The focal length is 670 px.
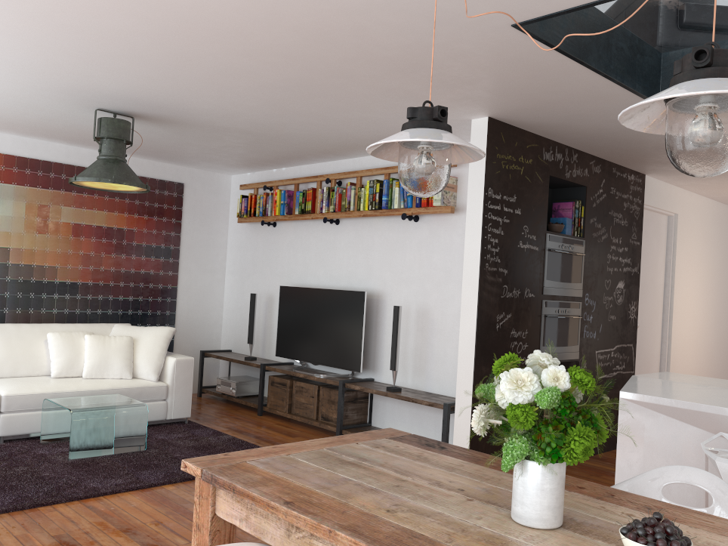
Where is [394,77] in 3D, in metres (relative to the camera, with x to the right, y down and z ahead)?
(0.17, -1.11, 3.79)

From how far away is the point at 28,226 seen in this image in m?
6.25

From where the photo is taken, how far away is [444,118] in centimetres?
204

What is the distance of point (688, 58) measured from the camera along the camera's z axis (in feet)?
4.89

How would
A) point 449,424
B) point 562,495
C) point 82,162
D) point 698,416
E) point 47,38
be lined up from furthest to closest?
1. point 82,162
2. point 449,424
3. point 47,38
4. point 698,416
5. point 562,495

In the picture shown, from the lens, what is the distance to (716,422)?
120 inches

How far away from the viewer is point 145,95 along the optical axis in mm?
4502

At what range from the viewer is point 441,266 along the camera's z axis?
5.43 metres

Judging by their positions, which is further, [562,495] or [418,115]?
[418,115]

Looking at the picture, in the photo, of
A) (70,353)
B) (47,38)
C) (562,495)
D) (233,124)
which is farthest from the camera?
(70,353)

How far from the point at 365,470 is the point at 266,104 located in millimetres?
3071

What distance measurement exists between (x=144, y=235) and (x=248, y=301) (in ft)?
4.24

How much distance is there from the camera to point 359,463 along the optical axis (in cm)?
220

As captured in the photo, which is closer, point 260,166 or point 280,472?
point 280,472

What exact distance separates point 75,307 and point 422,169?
5489 millimetres

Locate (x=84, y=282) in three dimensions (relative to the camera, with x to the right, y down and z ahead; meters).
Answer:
(-2.76, 0.09, 6.63)

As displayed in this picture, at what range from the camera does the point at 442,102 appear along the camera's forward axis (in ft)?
13.9

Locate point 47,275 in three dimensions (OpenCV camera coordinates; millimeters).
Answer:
(-3011, 22, 6384)

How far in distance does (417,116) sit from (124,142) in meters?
3.51

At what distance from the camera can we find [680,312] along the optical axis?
6.89 m

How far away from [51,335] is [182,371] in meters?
1.10

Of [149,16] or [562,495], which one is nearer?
[562,495]

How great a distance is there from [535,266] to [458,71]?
185cm
